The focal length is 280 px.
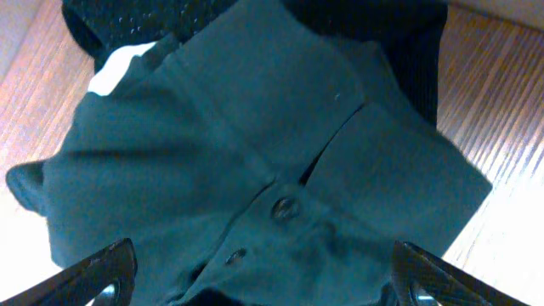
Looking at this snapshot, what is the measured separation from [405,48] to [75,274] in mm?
273

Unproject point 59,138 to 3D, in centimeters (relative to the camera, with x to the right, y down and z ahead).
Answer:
(-25.3, -1.6, 32.9)

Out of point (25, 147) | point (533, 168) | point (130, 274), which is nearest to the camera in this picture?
point (130, 274)

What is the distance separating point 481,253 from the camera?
0.213 m

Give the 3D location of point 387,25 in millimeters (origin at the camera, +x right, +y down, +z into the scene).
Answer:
(106, -113, 245)

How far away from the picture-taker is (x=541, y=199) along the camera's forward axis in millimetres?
207

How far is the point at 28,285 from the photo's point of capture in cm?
31.6

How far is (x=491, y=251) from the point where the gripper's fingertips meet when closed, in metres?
0.212

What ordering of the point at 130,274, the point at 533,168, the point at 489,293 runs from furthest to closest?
1. the point at 533,168
2. the point at 130,274
3. the point at 489,293

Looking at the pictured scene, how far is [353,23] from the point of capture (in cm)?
25.1

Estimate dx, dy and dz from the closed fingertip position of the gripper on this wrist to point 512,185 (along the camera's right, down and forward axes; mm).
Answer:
(190, -9, 118)

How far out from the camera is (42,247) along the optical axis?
317mm

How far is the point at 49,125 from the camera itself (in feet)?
1.098

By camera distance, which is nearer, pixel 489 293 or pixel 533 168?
pixel 489 293

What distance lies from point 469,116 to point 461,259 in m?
0.115

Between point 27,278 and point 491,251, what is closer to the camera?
point 491,251

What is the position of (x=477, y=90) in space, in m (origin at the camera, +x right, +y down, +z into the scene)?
(0.173, -0.051, 0.227)

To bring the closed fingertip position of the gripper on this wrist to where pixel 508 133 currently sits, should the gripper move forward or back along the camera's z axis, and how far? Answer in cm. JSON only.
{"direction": "forward", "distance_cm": 12.3}

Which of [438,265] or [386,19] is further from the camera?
[386,19]

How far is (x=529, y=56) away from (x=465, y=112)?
6.5cm

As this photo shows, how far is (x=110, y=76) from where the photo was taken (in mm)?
214

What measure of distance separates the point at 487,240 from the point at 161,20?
31.9 centimetres

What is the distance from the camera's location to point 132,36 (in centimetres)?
23.5

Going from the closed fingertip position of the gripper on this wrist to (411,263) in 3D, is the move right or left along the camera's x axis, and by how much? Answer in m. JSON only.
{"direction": "right", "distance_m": 0.043}

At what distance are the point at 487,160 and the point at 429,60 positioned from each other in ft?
0.311

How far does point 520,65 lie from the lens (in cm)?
22.1

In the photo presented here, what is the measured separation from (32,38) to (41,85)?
0.068 m
